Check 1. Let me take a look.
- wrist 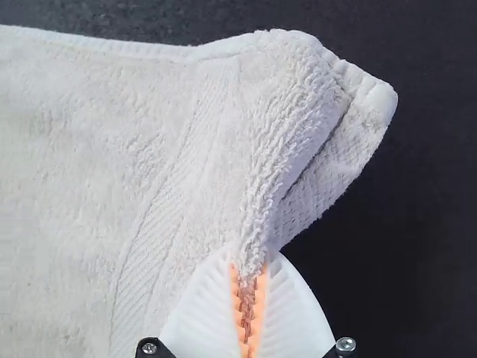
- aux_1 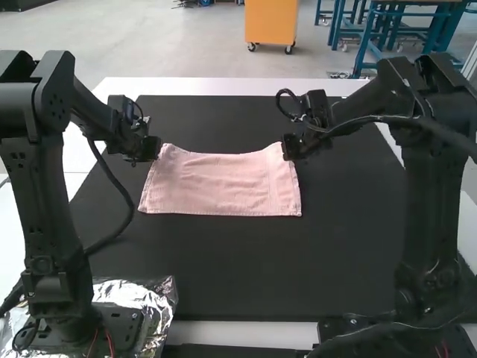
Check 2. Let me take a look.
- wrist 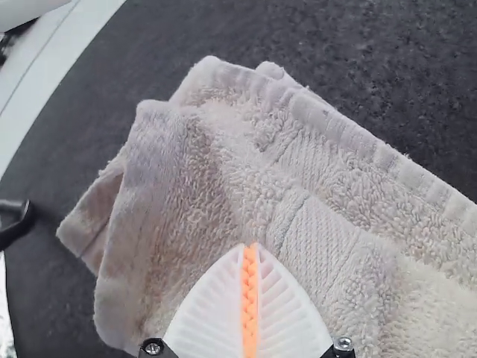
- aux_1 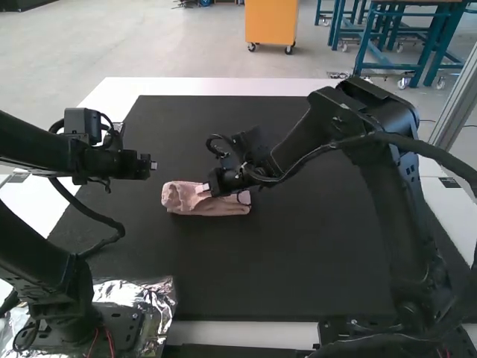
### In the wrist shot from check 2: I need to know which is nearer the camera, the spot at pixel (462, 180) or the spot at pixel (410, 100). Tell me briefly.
The spot at pixel (462, 180) is closest.

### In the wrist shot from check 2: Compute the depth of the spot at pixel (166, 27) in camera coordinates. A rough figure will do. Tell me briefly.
The depth is 30 cm.

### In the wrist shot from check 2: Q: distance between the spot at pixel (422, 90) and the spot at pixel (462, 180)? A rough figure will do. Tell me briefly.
The distance is about 4 cm.

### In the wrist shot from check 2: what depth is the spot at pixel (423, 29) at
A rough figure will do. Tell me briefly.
I'd say 16 cm.

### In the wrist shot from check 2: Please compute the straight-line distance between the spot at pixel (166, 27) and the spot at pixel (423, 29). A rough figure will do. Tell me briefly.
About 20 cm, straight-line.

